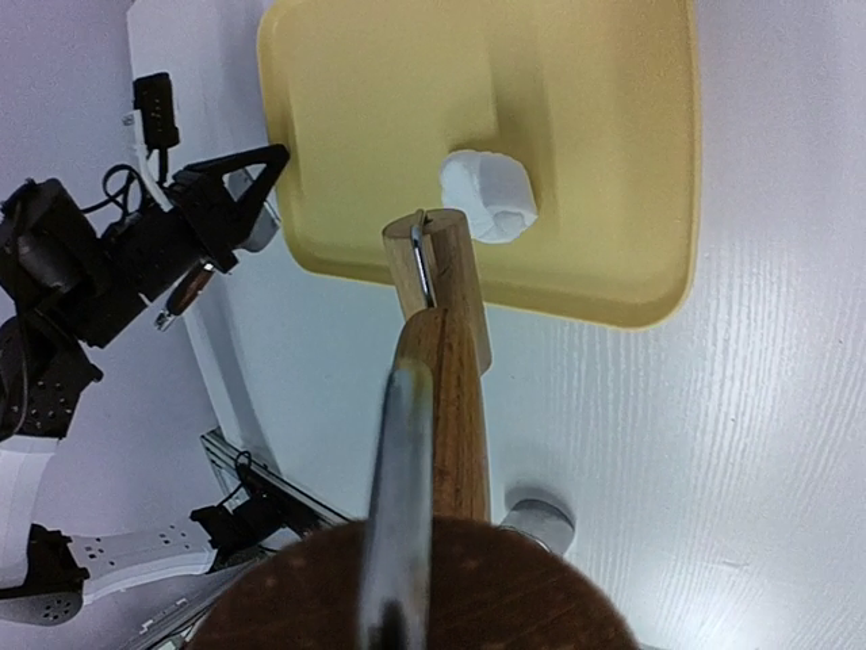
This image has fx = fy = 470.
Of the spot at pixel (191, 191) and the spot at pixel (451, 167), the spot at pixel (191, 191) is higher.
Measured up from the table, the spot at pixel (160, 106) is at 11 centimeters.
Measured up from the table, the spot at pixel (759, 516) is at 0 centimeters.
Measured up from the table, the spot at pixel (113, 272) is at 16 centimeters.
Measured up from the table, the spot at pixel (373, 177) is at 0 centimeters.
